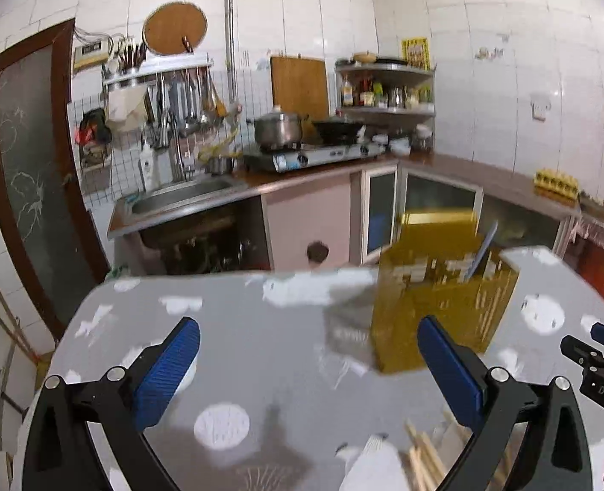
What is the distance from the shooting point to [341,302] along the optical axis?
1.268ft

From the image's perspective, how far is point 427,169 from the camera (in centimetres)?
133.3

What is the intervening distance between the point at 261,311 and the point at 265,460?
0.725 feet

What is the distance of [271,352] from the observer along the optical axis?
314mm

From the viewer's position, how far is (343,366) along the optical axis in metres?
0.29

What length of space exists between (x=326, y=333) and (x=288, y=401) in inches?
4.33

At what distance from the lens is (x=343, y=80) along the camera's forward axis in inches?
66.99

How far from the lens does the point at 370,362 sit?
0.953ft

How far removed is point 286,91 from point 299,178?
2.622 ft

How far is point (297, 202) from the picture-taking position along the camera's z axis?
1212 mm

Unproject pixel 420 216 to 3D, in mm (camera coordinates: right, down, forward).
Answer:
(131, -33, 270)

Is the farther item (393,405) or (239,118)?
(239,118)

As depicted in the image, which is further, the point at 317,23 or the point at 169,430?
the point at 317,23

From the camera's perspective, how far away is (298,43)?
1.41 metres

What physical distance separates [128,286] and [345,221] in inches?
47.93

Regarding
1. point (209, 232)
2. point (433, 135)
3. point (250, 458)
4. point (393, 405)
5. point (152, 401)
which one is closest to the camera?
point (152, 401)

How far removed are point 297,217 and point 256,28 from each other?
124.6cm

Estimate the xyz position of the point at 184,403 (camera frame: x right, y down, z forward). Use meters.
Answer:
(-0.135, 0.180, 0.241)

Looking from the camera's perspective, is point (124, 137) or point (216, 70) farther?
point (216, 70)

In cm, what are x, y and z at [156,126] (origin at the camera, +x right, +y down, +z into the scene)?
(-75.3, -61.2, 111.8)

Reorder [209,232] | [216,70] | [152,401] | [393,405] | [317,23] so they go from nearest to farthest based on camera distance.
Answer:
[152,401] → [393,405] → [209,232] → [216,70] → [317,23]

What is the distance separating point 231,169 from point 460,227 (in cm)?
128.4

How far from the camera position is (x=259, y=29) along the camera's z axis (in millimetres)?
1224
